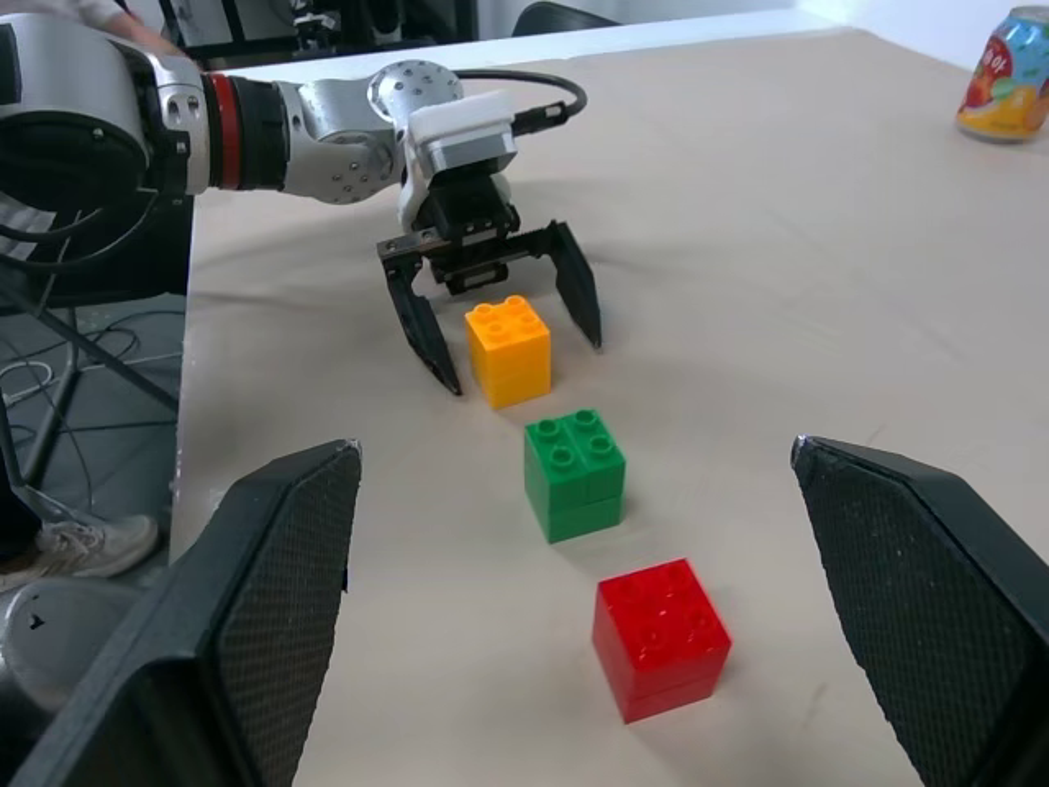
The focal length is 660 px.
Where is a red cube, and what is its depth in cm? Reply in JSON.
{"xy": [661, 638], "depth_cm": 18.8}
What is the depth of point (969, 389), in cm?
32.0
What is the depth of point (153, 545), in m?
1.043
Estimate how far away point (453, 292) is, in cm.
37.9
